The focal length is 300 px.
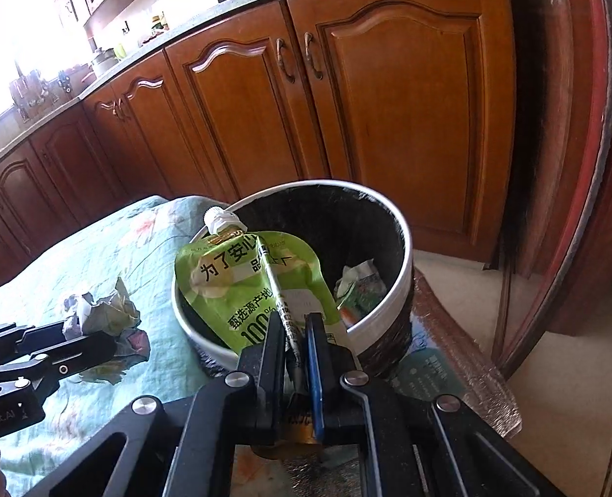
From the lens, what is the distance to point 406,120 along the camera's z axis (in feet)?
1.878

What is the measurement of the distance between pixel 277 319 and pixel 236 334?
0.101 ft

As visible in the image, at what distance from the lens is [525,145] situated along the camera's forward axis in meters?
0.507

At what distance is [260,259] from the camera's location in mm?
141

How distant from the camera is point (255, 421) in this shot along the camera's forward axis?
67 mm

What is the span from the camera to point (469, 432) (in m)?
0.056

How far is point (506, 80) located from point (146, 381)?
67.0 cm

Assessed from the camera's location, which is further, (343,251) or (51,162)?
(51,162)

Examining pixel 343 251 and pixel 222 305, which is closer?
pixel 222 305

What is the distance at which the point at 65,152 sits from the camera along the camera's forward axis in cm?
114.9

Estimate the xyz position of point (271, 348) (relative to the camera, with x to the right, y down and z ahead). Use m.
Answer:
(-0.011, 0.031, 0.091)

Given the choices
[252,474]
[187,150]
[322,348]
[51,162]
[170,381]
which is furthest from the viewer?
[51,162]

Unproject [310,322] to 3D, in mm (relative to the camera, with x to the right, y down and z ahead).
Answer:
(2, 27, 107)

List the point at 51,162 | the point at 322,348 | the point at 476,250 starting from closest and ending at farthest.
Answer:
the point at 322,348
the point at 476,250
the point at 51,162

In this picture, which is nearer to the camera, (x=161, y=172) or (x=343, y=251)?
(x=343, y=251)

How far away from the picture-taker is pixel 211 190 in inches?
43.10

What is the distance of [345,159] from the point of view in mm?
724

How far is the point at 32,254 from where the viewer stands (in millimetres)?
1095

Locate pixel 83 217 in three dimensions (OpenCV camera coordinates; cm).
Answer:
(-122.3, -16.7, 133.2)

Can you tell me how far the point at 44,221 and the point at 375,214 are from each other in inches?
65.65

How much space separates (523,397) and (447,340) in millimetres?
293

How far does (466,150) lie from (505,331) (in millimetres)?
407

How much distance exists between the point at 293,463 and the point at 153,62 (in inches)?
43.53
